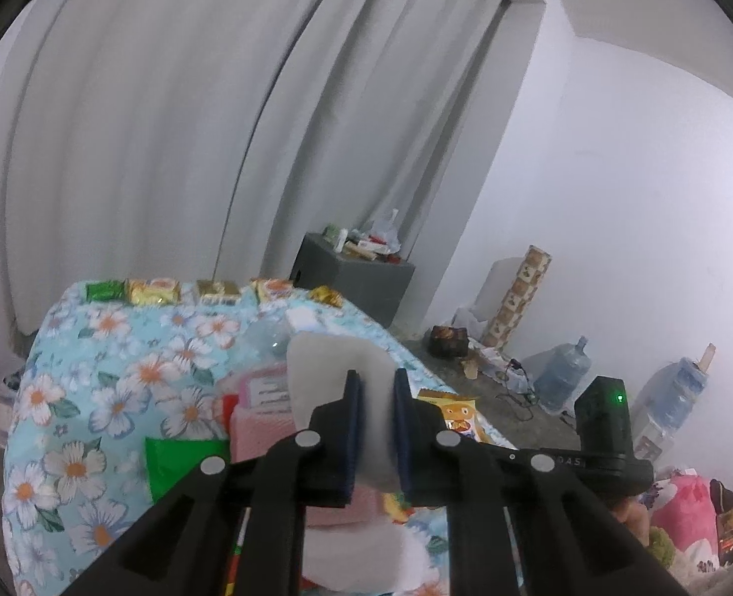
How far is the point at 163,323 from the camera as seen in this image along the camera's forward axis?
1.185 feet

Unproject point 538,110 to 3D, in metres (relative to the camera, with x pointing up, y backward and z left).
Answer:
(1.222, -1.470, -1.098)

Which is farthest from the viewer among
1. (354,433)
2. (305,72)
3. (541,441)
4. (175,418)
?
(541,441)

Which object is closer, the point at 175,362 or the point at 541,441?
the point at 175,362

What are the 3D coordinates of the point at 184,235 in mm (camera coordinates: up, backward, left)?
(245, -1028, 707)

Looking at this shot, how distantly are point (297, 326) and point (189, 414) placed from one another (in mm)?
167

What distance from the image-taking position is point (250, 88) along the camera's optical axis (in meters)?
0.88

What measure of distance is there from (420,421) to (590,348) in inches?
79.86

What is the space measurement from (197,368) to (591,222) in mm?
2096

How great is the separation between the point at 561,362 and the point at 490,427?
1457 mm

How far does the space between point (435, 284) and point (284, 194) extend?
98.9cm

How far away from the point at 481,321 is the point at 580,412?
190.8cm

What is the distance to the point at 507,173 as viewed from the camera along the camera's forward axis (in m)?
1.59

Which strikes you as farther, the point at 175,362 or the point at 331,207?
the point at 331,207

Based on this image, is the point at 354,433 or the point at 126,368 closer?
the point at 354,433

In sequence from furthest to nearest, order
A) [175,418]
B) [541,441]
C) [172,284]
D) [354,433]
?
[541,441], [172,284], [175,418], [354,433]

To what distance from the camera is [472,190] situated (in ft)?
5.18

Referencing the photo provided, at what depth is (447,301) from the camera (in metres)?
1.91

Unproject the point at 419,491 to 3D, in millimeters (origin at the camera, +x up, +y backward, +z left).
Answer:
(-47, -64, -13)

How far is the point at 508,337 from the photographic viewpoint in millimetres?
1847

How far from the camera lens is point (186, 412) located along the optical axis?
0.26m

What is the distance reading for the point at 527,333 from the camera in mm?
1830

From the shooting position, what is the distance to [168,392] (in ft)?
0.88
